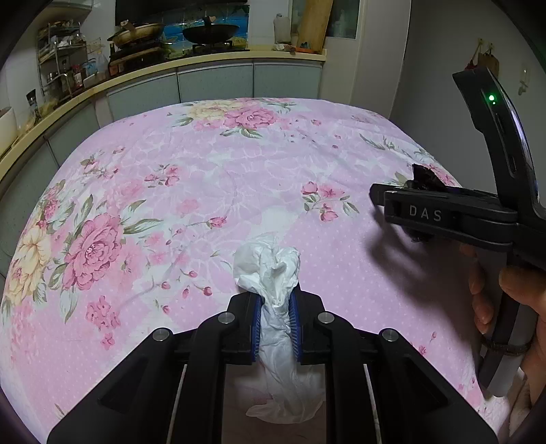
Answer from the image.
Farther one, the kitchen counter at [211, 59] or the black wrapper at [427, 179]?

The farther one is the kitchen counter.

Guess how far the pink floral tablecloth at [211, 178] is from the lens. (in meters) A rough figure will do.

The camera is 0.19 meters from the pink floral tablecloth at [211, 178].

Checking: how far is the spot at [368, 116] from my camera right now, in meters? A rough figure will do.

0.36 meters.

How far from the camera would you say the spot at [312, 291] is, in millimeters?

I'd estimate 125 millimeters.

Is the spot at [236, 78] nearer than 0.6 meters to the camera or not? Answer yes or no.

no

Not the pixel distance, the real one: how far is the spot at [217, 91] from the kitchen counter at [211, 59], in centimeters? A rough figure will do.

17 centimeters or so.

